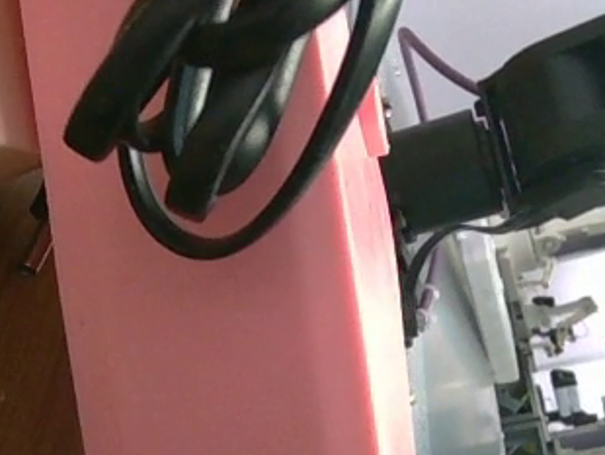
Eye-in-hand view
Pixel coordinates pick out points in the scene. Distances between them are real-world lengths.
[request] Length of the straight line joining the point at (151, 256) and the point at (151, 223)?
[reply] The distance is about 0.7 cm.
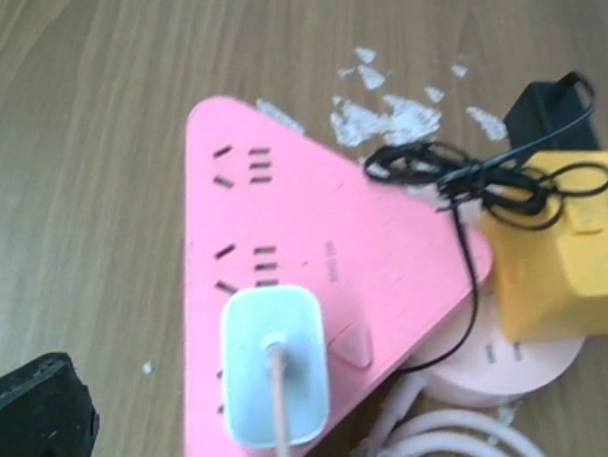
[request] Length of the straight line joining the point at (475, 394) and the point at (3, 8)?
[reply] The distance is about 29.9 cm.
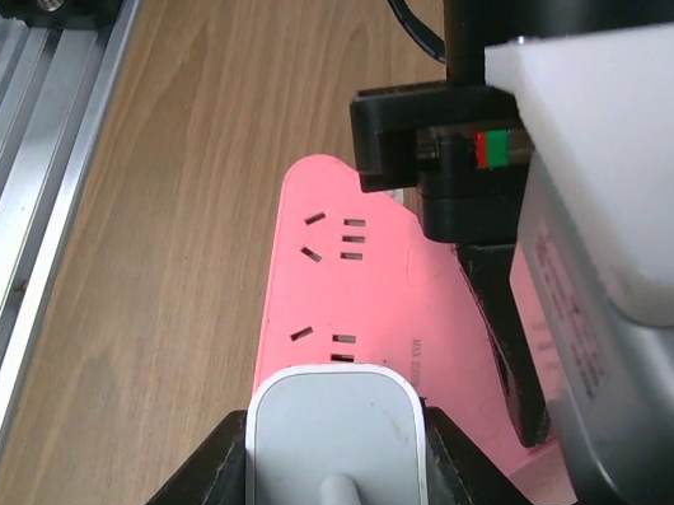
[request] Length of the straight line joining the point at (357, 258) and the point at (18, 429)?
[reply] The distance is about 16.8 cm.
